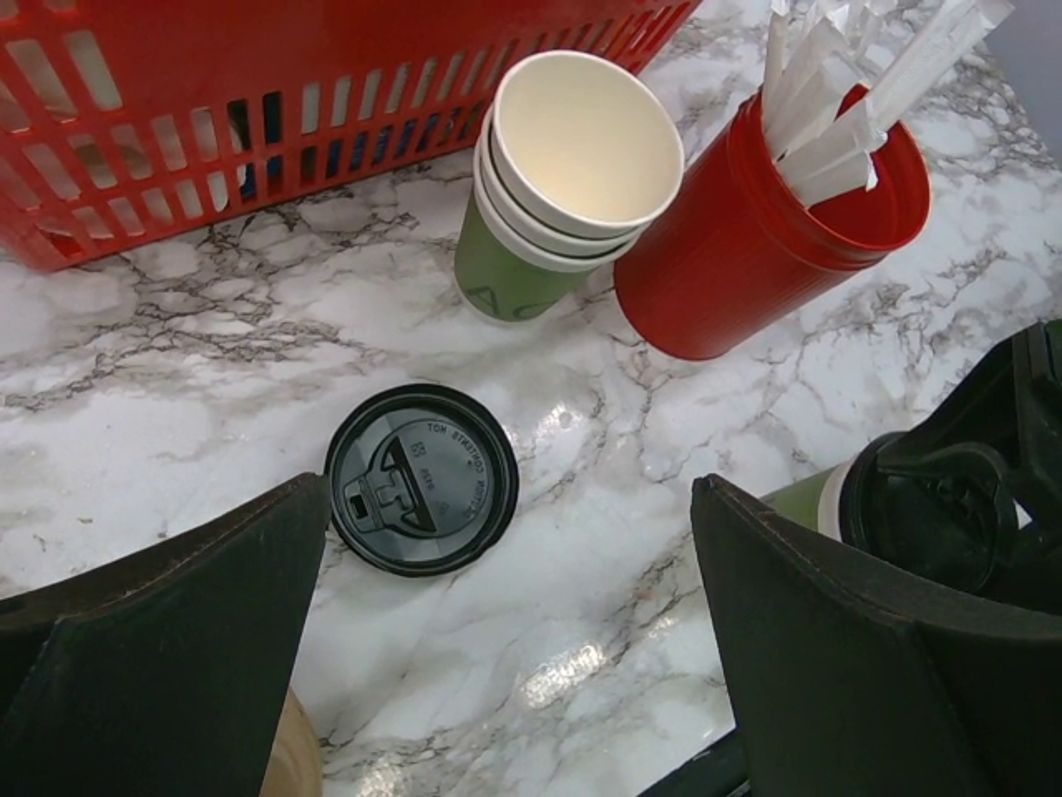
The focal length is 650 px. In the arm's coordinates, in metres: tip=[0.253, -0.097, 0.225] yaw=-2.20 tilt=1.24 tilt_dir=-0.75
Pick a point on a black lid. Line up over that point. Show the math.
Black lid: pixel (422, 474)
Going straight down, the gripper lands at: (402, 563)
Gap right in the image ≈ 0.008 m
Gap up in the image ≈ 0.044 m
Image right, in the arm's axes = (cos(yaw), sin(yaw)) = (cos(-2.20), sin(-2.20)) = (-0.589, -0.808)
Image up, in the arm's axes = (-sin(yaw), cos(yaw)) = (0.808, -0.589)
Move = gap right * image right + gap up * image up = 0.008 * (-0.589, -0.808) + 0.044 * (0.808, -0.589) = (0.031, -0.032) m
Goal = tip + move = (0.253, -0.097) + (0.031, -0.032) = (0.284, -0.129) m
Distance to move = sqrt(0.031^2 + (-0.032)^2) = 0.045 m
Lined up before moving (within 0.02 m)? 0.045 >= 0.02, so no
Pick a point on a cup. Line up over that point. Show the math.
Cup: pixel (584, 141)
Going straight down, the gripper lands at: (402, 563)
Gap right in the image ≈ 0.057 m
Gap up in the image ≈ 0.177 m
Image right, in the arm's axes = (cos(yaw), sin(yaw)) = (cos(-2.20), sin(-2.20)) = (-0.589, -0.808)
Image up, in the arm's axes = (-sin(yaw), cos(yaw)) = (0.808, -0.589)
Move = gap right * image right + gap up * image up = 0.057 * (-0.589, -0.808) + 0.177 * (0.808, -0.589) = (0.109, -0.150) m
Goal = tip + move = (0.253, -0.097) + (0.109, -0.150) = (0.362, -0.247) m
Distance to move = sqrt(0.109^2 + (-0.150)^2) = 0.185 m
Lined up before moving (within 0.02 m)? 0.185 >= 0.02, so no
